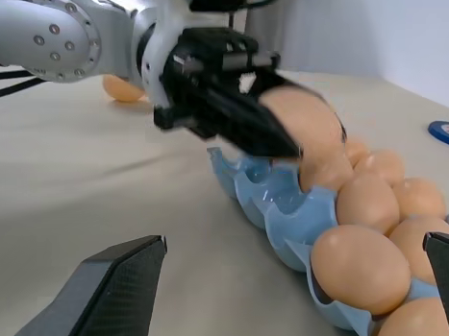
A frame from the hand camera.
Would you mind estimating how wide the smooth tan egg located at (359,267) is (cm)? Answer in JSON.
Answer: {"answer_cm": 4.9}
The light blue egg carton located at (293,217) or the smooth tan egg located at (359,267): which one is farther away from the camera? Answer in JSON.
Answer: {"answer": "light blue egg carton"}
